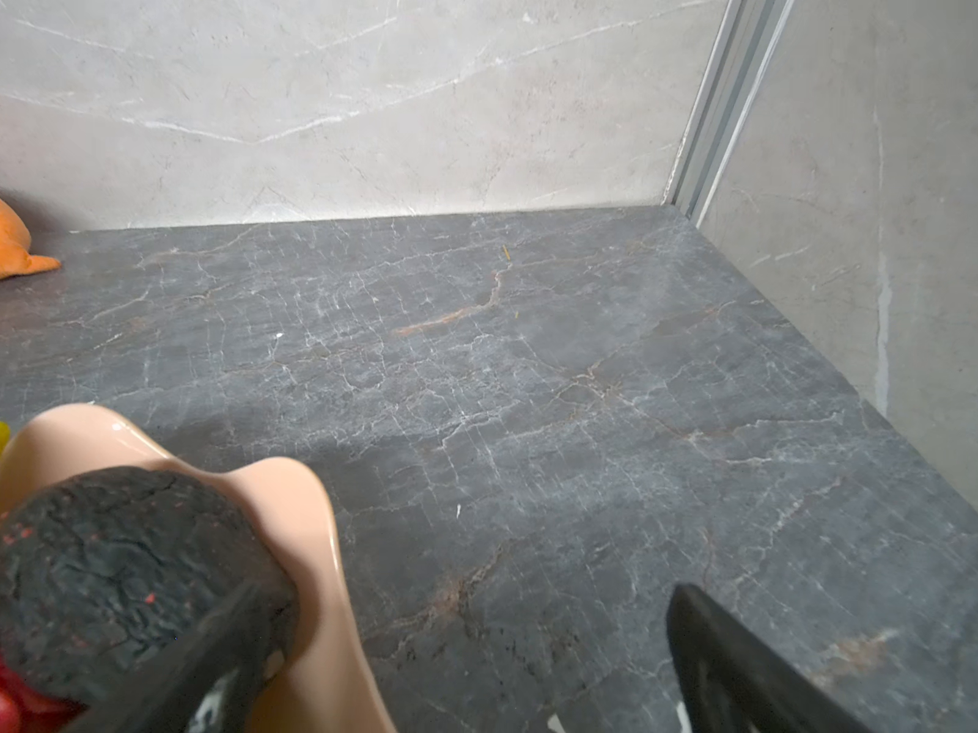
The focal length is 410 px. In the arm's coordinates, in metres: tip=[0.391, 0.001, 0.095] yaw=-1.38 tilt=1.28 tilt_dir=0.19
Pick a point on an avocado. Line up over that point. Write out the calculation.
Avocado: pixel (119, 572)
Going straight down, the gripper lands at: (472, 692)
Error right in the picture ≈ -0.088 m
Error up in the picture ≈ 0.005 m
Picture right, in the arm's axes = (cos(yaw), sin(yaw)) = (cos(-1.38), sin(-1.38)) = (0.190, -0.982)
Picture up, in the arm's axes = (-sin(yaw), cos(yaw)) = (0.982, 0.190)
Move = error right × picture right + error up × picture up = -0.088 × (0.190, -0.982) + 0.005 × (0.982, 0.190) = (-0.012, 0.087) m
Target = tip + move = (0.391, 0.001) + (-0.012, 0.087) = (0.379, 0.088) m
Length of the move = √((-0.012)² + 0.087²) = 0.088 m
Lined up before moving (within 0.02 m)? 0.088 ≥ 0.02, so no
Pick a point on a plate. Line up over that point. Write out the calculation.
Plate: pixel (302, 507)
Going straight down, the gripper lands at: (472, 692)
Error right in the picture ≈ -0.057 m
Error up in the picture ≈ 0.032 m
Picture right, in the arm's axes = (cos(yaw), sin(yaw)) = (cos(-1.38), sin(-1.38)) = (0.190, -0.982)
Picture up, in the arm's axes = (-sin(yaw), cos(yaw)) = (0.982, 0.190)
Move = error right × picture right + error up × picture up = -0.057 × (0.190, -0.982) + 0.032 × (0.982, 0.190) = (0.021, 0.062) m
Target = tip + move = (0.391, 0.001) + (0.021, 0.062) = (0.412, 0.063) m
Length of the move = √(0.021² + 0.062²) = 0.065 m
Lined up before moving (within 0.02 m)? 0.065 ≥ 0.02, so no
